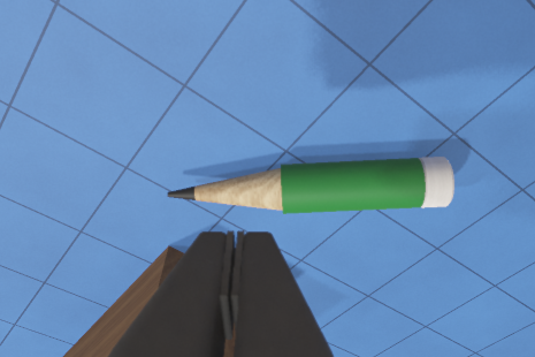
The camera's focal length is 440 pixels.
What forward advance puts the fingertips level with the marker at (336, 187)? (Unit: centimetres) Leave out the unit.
4.5
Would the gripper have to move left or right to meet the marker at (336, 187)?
right
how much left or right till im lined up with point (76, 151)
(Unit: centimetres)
left 6.6
